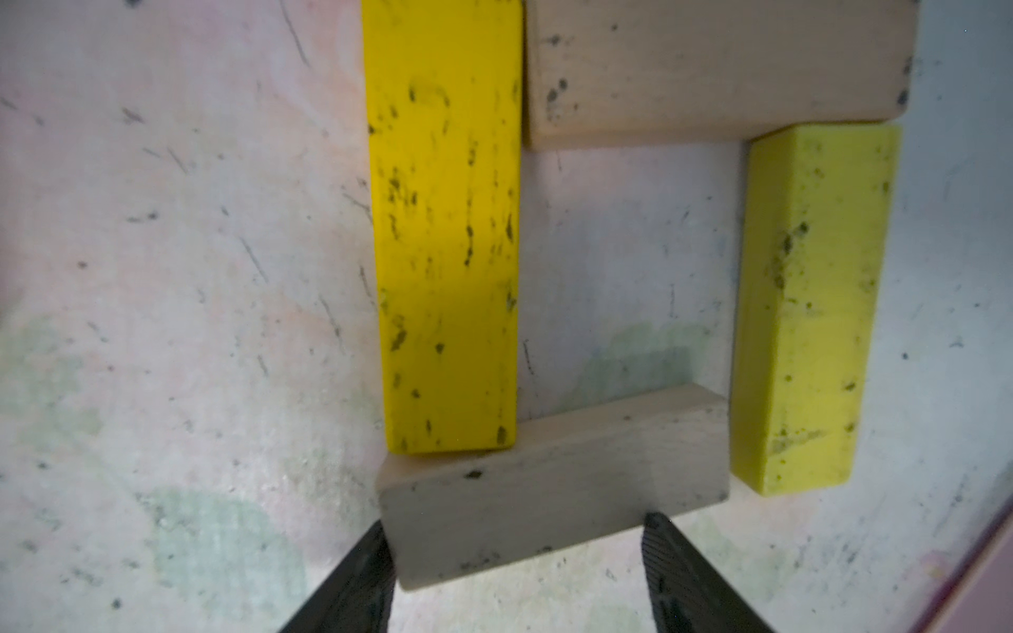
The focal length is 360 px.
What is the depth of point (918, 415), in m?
0.121
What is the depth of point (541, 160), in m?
0.087
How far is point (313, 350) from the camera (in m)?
0.087
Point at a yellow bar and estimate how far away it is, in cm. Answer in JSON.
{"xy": [441, 56], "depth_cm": 6.7}
